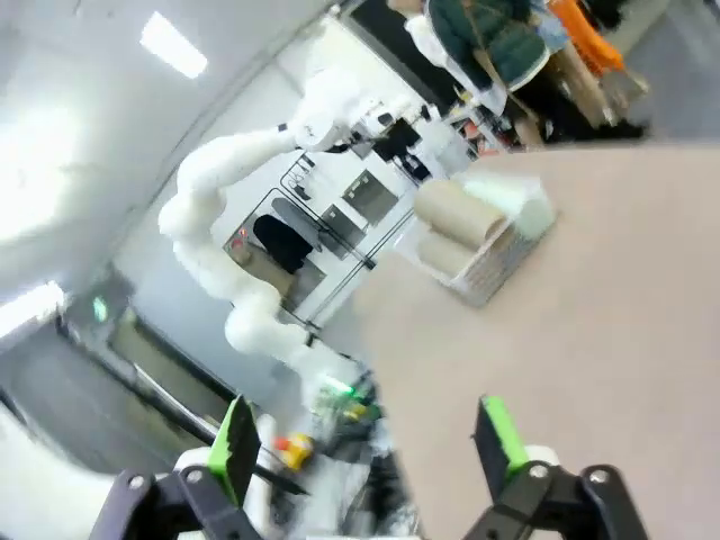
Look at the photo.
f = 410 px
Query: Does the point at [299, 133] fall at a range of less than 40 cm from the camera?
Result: No.
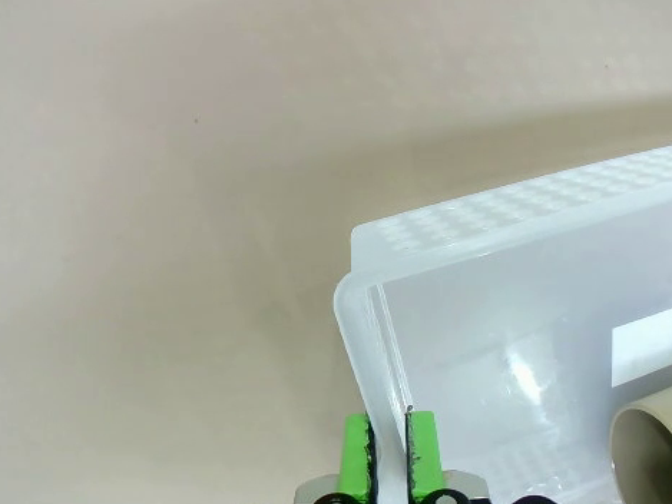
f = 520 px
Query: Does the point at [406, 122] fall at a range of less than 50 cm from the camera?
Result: Yes.
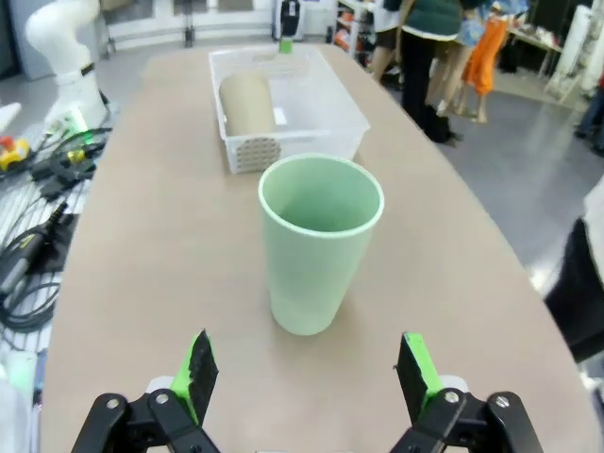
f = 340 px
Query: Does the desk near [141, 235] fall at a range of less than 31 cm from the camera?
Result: No.
